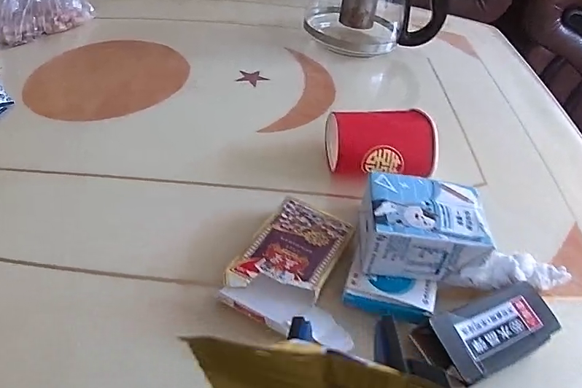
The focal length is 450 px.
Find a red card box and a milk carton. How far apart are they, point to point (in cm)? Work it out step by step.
Red card box: pixel (290, 254), depth ≈ 29.9 cm
Milk carton: pixel (421, 228), depth ≈ 27.7 cm
Gap in the image plane ≈ 8.6 cm
Depth gap = 29.9 - 27.7 = 2.2 cm
Total distance = √(gap in the image plane² + depth gap²) = √(8.6² + 2.2²) = 8.9 cm
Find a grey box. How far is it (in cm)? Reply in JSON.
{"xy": [494, 330], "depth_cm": 28.1}
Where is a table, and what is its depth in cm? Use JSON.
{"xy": [53, 221], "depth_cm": 29.9}
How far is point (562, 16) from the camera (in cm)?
116.3
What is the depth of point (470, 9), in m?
1.130
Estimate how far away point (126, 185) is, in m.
0.341
